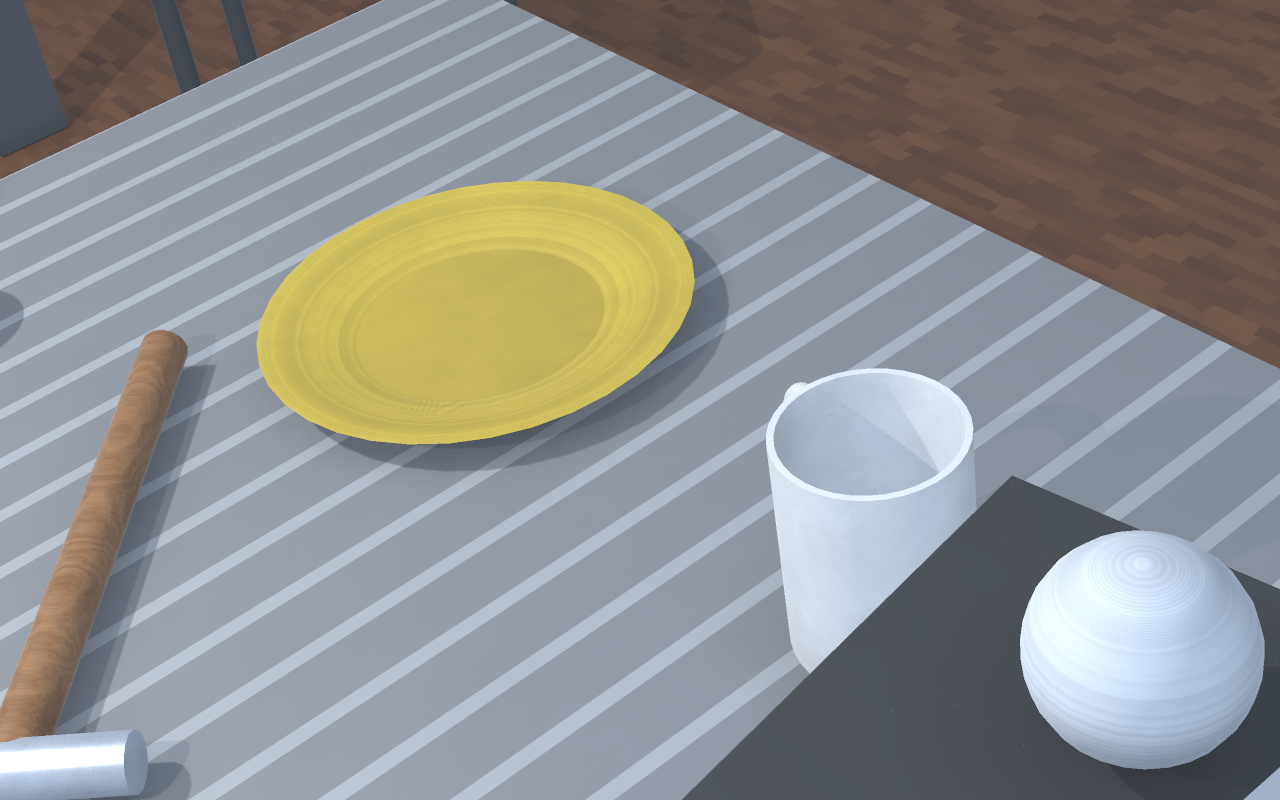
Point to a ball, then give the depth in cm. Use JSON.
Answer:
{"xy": [1142, 650], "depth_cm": 43.6}

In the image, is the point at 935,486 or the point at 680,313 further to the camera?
the point at 680,313

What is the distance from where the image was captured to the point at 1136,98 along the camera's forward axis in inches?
98.07

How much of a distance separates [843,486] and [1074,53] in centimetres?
192.2

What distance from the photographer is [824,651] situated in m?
0.783

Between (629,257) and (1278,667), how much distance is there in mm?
595

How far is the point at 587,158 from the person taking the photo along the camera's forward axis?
115.0 centimetres

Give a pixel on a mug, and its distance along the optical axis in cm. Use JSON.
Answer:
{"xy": [863, 457], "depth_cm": 80.7}

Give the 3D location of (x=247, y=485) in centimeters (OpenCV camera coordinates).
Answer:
(-19.3, 4.2, 95.1)

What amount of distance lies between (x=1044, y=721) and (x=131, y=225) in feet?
2.657

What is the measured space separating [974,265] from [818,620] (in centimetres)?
30.5

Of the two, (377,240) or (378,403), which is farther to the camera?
(377,240)

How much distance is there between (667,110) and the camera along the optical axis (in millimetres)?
1182

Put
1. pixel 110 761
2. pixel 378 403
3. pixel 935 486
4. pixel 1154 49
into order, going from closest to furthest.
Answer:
pixel 935 486, pixel 110 761, pixel 378 403, pixel 1154 49

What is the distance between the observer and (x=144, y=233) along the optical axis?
1152 mm

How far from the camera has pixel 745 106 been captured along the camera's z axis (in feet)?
8.564

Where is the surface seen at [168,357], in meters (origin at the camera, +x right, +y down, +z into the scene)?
(-0.246, -0.022, 1.009)

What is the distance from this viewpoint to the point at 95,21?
3.101m

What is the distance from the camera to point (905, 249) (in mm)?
1032
